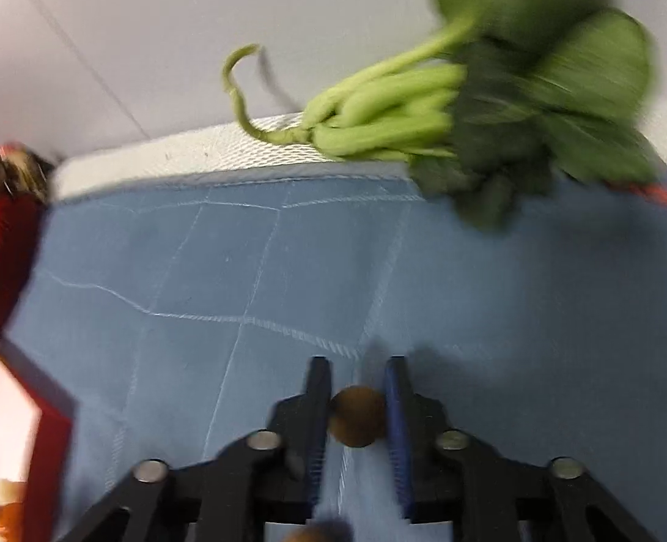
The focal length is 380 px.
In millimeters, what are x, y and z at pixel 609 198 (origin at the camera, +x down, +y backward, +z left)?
(-33, -132, -122)

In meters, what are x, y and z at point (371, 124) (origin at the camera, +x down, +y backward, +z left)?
(-0.072, -0.176, -0.018)

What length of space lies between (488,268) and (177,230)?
188 mm

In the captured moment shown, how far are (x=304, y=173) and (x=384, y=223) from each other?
0.211 feet

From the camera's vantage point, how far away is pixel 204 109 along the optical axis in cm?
26.7

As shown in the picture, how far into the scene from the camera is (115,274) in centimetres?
23.8

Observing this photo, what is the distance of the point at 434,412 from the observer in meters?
0.09

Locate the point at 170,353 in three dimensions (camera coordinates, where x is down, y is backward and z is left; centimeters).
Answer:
(4.5, -18.8, 8.9)

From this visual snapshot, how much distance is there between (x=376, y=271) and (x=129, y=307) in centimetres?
16.1

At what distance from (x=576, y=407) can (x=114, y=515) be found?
13.8cm

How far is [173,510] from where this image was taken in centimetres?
6.4

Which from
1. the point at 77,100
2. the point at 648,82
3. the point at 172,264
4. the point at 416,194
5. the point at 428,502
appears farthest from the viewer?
the point at 77,100

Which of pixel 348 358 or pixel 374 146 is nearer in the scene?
pixel 348 358

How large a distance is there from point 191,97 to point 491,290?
25.6cm

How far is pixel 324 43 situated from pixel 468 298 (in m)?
0.16

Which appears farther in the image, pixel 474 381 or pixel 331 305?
pixel 331 305

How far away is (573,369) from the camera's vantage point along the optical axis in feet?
0.36

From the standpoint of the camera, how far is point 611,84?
0.343 feet

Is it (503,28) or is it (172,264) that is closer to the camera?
(503,28)

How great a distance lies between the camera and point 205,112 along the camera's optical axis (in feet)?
0.89

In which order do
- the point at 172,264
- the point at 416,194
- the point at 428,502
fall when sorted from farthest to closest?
1. the point at 172,264
2. the point at 416,194
3. the point at 428,502

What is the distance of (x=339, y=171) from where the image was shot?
0.20 meters

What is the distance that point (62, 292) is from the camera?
0.26 m
